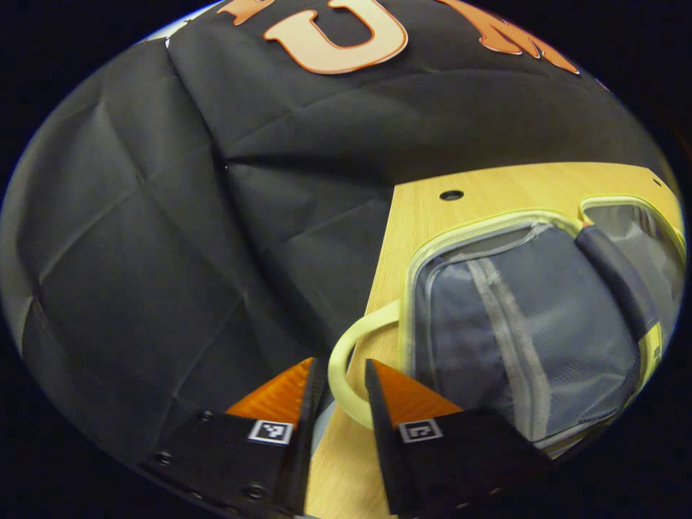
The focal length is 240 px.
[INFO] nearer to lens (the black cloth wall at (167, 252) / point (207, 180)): the black cloth wall at (167, 252)
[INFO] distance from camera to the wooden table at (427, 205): 48.2cm
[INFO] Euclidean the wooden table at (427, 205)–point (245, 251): 52.9cm
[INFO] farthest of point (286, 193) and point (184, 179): point (286, 193)
